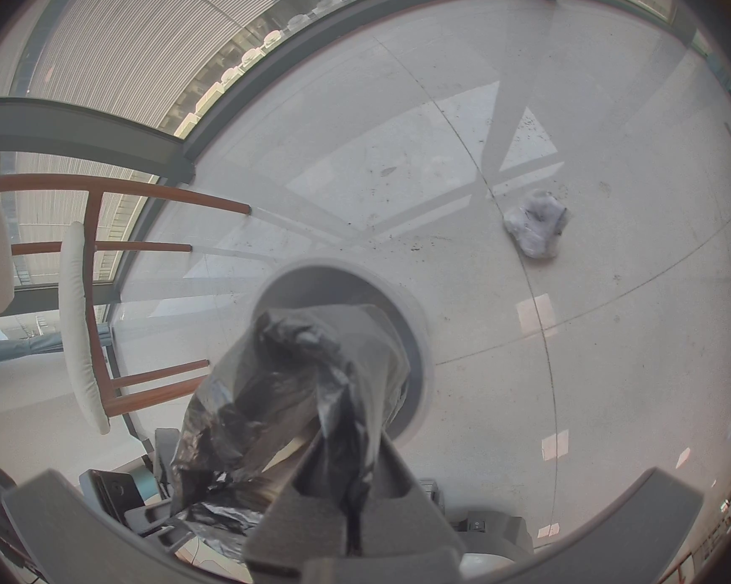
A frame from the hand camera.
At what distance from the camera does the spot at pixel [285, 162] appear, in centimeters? It's 49.7 cm away.
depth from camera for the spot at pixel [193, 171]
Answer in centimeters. Roughly 63.6 cm from the viewpoint.
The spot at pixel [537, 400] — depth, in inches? Around 12.9 in.
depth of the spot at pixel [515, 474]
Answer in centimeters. It's about 33.1 cm away.
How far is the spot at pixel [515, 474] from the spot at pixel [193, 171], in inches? Roughly 53.4 in in a straight line.
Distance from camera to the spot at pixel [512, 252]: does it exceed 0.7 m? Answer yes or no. no
